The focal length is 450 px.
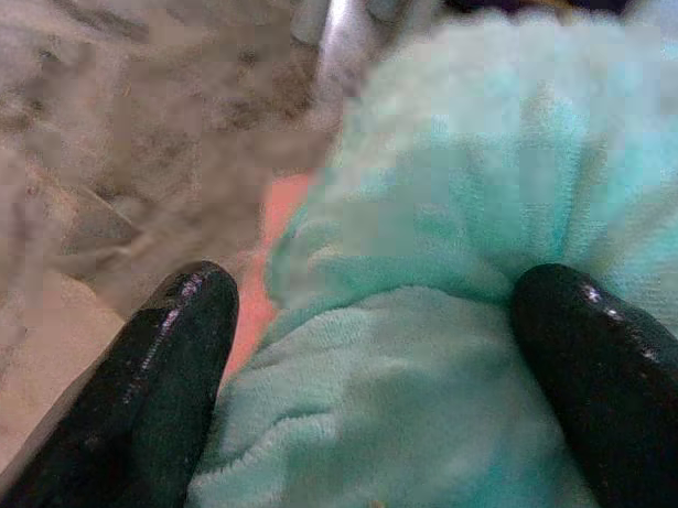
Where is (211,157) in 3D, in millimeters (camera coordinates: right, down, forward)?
(-213, -162, 750)

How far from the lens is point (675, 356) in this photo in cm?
6.3

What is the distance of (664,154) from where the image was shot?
0.097 metres

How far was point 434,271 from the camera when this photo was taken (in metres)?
0.099

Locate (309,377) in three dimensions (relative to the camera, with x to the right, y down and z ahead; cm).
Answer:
(-0.5, 2.2, 8.1)

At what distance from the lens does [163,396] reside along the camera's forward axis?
0.065 metres

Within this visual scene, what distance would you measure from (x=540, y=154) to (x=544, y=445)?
0.061 metres

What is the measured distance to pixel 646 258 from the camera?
0.298ft

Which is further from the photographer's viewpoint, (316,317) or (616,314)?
(316,317)

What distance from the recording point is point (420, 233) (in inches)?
3.98

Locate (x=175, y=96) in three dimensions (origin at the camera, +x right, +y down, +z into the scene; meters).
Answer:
(-0.295, -0.285, 0.812)

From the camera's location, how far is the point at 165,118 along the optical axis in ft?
2.543

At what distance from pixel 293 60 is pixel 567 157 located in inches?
40.11

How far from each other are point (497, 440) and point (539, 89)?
8.3 centimetres

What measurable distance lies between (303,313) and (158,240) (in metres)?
0.570

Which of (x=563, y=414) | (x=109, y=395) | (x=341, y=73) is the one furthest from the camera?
(x=341, y=73)

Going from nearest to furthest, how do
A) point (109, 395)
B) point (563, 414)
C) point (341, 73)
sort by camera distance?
point (109, 395), point (563, 414), point (341, 73)

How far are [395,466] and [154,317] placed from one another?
0.148ft

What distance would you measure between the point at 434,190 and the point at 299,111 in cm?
84.0

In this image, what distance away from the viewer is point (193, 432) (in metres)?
0.076

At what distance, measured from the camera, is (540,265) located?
95 millimetres
